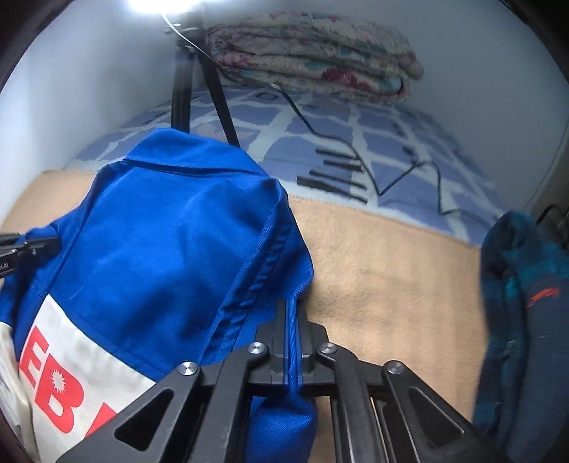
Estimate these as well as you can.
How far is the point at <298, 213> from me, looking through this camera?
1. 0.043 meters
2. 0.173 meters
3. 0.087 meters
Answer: 2
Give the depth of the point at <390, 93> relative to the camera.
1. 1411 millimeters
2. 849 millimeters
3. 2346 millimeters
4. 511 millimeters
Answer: 4
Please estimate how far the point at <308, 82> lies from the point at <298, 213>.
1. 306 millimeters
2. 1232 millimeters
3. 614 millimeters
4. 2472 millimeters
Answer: 3
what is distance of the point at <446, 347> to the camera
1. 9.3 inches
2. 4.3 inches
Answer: 2
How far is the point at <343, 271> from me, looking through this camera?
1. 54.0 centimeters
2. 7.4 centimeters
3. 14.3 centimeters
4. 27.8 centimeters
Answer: 3
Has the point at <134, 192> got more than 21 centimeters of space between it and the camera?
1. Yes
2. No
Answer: 2
